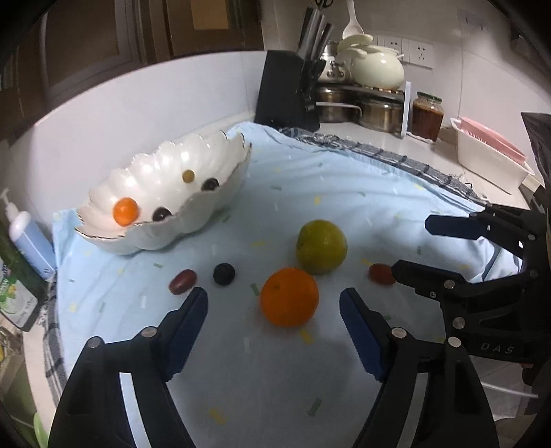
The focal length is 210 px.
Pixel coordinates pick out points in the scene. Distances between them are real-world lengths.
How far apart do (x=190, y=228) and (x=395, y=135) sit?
586 millimetres

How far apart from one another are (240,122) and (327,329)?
542mm

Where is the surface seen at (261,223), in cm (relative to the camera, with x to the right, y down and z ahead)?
(-1.3, -1.3, 25.1)

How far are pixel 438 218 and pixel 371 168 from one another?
0.698ft

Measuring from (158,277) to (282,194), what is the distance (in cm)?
19.3

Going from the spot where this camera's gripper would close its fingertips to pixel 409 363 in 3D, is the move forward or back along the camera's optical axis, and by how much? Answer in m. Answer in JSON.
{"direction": "back", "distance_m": 0.079}

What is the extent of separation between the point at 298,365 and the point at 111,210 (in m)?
0.354

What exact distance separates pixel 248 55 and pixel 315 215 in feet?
1.737

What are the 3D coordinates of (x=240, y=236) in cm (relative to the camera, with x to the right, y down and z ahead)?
(-3.6, 0.3, 23.9)

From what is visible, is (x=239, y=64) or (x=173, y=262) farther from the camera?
(x=239, y=64)

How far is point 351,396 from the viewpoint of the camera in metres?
0.110

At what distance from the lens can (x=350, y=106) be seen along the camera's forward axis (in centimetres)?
50.0

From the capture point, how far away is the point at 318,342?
147mm

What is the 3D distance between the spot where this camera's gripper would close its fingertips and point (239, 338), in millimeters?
62

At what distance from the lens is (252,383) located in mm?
128

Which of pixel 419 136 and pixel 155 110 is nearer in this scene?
pixel 155 110

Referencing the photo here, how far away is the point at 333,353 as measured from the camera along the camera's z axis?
138 millimetres

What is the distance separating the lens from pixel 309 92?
42.9cm

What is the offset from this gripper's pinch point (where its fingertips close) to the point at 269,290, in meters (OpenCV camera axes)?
(-0.002, 0.007, 0.023)

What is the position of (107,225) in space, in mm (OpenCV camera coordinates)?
(-255, -13, 254)

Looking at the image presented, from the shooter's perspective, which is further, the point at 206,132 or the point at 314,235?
the point at 206,132

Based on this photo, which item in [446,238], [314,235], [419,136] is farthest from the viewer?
[419,136]

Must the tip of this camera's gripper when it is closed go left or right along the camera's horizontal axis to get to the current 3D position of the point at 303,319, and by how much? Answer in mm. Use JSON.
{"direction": "right", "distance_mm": 23}

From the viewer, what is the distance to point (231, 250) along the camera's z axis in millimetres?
226

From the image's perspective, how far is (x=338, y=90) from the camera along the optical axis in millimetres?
491

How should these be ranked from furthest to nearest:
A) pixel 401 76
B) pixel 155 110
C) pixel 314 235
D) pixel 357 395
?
pixel 401 76 > pixel 155 110 > pixel 314 235 > pixel 357 395

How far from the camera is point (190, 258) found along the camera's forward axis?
0.728 ft
